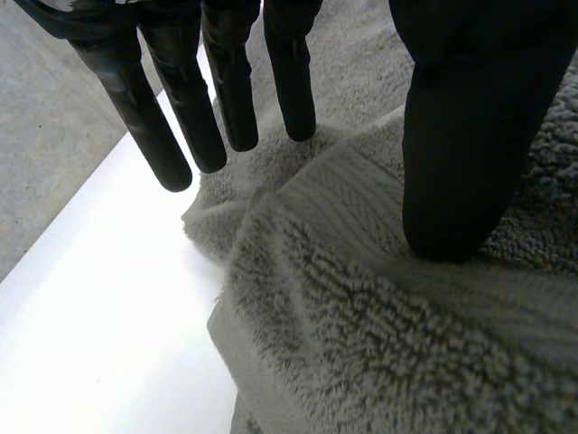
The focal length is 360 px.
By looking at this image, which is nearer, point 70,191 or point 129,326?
point 129,326

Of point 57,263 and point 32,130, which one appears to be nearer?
point 57,263

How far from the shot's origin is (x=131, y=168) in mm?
434

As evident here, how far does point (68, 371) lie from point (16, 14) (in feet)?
1.506

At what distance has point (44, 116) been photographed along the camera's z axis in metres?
0.481

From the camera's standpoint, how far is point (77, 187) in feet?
1.690

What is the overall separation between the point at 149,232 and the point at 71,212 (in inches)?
9.00

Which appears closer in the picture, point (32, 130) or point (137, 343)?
point (137, 343)

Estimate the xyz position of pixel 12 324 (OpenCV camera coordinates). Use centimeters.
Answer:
(-28.6, 10.7, 36.2)

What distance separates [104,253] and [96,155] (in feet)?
0.855

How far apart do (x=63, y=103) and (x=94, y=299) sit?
342mm

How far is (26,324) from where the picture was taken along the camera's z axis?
341 millimetres

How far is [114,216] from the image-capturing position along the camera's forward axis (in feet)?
1.227

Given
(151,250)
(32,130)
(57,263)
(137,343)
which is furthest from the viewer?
(32,130)

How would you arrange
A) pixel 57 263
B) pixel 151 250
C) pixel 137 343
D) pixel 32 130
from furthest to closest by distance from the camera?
pixel 32 130, pixel 57 263, pixel 151 250, pixel 137 343

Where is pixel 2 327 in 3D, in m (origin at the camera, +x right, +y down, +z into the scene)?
(-0.304, 0.114, 0.371)

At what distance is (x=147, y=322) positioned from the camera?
24.1 centimetres

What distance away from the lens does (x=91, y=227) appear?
392 millimetres

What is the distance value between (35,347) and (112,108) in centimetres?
36.9

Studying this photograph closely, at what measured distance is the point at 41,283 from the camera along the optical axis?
37.9cm

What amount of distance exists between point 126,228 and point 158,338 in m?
0.150

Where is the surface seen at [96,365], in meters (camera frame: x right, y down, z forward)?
(-0.135, 0.101, 0.245)

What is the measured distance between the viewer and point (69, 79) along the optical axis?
0.496m
